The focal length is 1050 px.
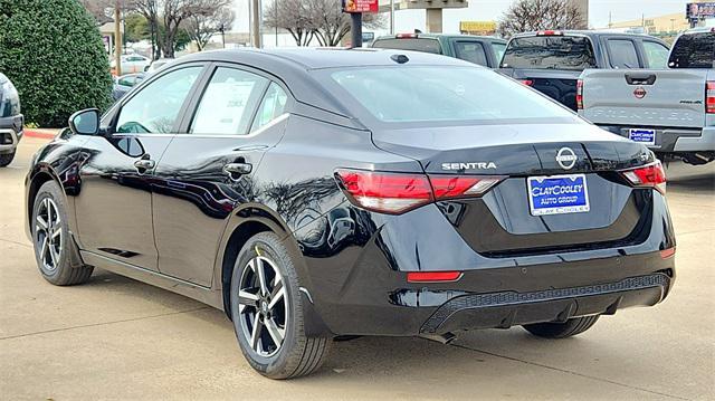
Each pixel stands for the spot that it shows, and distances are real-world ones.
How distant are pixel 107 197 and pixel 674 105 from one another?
746 centimetres

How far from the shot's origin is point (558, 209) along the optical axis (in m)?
4.56

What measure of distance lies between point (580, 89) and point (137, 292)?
7306 mm

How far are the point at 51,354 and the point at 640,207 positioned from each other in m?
3.01

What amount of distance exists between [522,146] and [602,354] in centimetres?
149

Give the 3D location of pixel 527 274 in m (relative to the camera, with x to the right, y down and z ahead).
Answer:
(0.72, 0.31, 4.46)

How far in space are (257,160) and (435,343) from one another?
1463 mm

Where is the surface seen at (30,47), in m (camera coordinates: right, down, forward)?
(-6.73, -3.15, 21.66)

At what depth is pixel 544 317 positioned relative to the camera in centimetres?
456

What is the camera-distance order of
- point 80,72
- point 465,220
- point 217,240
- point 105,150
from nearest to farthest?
point 465,220 < point 217,240 < point 105,150 < point 80,72

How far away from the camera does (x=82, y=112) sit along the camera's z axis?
648cm

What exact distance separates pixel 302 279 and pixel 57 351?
159cm

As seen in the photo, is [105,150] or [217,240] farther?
[105,150]

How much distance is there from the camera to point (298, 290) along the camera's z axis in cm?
466

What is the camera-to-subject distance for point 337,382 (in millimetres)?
4930

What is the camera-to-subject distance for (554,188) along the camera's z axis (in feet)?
15.0

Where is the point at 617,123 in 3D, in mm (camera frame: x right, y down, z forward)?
(3024, -898, 12250)

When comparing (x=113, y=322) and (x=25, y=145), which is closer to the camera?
(x=113, y=322)

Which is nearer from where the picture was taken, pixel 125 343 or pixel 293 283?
pixel 293 283

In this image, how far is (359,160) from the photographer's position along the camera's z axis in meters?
4.51

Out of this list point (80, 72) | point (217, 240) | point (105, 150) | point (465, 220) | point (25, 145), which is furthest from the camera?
point (80, 72)

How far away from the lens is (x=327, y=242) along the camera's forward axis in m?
4.49

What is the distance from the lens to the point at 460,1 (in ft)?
148
